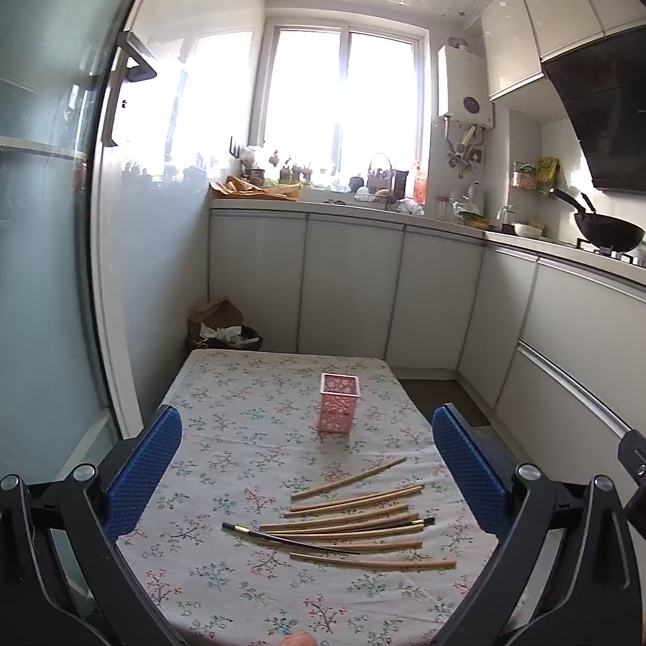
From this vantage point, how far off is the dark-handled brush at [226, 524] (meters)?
roughly 0.367 meters
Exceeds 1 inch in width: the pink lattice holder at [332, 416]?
yes
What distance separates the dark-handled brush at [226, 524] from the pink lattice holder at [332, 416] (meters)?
roughly 0.304 meters
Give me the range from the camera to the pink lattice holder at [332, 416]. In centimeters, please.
roughly 59.8 centimeters
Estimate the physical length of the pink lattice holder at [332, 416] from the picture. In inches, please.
roughly 4.9 inches
